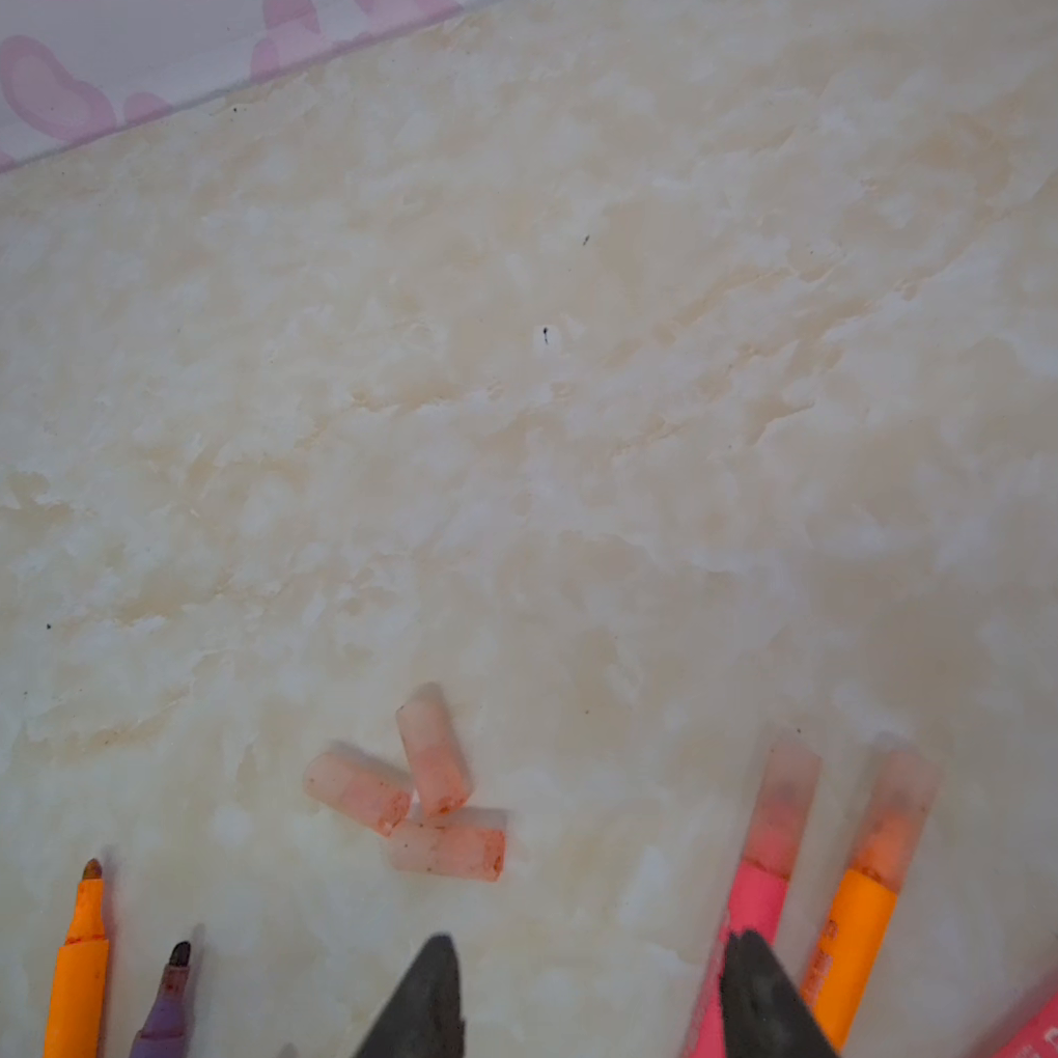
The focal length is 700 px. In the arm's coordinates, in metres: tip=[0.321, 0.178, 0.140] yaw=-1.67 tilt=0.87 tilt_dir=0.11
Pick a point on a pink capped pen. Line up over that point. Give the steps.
Pink capped pen: at (755, 899)
Where the gripper would land: (685, 917)
Offset right in the picture ≈ 0.022 m
Offset up in the picture ≈ 0.005 m
Picture right, in the arm's axes = (cos(yaw), sin(yaw)) = (cos(-1.67), sin(-1.67)) = (-0.099, -0.995)
Picture up, in the arm's axes = (-sin(yaw), cos(yaw)) = (0.995, -0.099)
Move = offset right × picture right + offset up × picture up = 0.022 × (-0.099, -0.995) + 0.005 × (0.995, -0.099) = (0.003, -0.022) m
Target = tip + move = (0.321, 0.178) + (0.003, -0.022) = (0.324, 0.156) m
Distance to move = √(0.003² + (-0.022)²) = 0.022 m
Lined up to begin with (within 0.02 m)? 0.022 ≥ 0.02, so no
